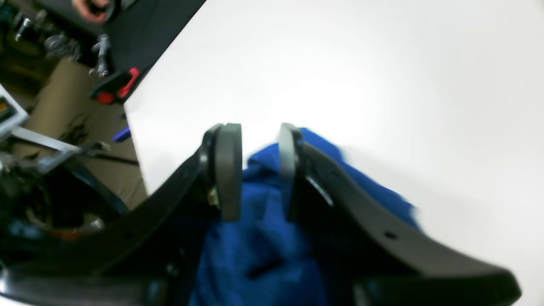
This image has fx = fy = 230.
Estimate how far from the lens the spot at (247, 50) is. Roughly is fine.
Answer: Somewhere near 29 centimeters.
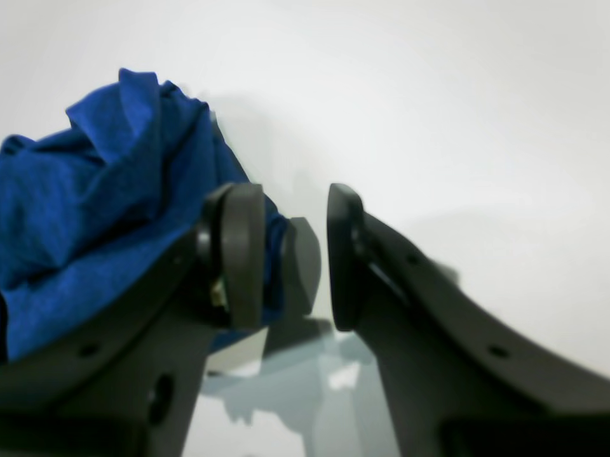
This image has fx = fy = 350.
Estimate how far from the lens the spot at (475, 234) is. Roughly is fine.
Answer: Somewhere near 14 centimeters.
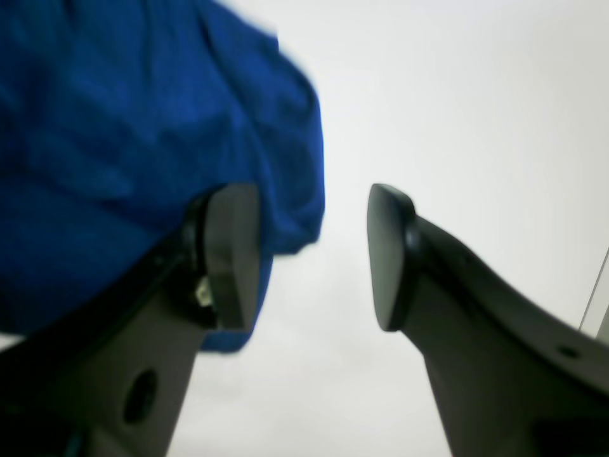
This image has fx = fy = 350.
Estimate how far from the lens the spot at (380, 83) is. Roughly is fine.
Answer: Somewhere near 19 centimeters.
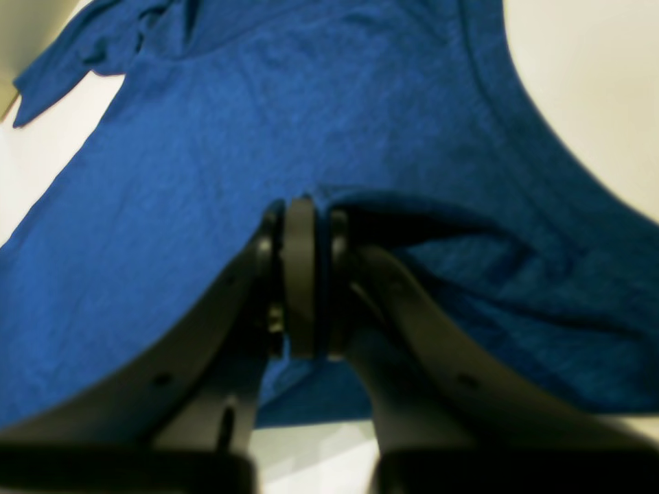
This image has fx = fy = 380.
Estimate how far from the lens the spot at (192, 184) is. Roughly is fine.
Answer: Somewhere near 30 centimeters.
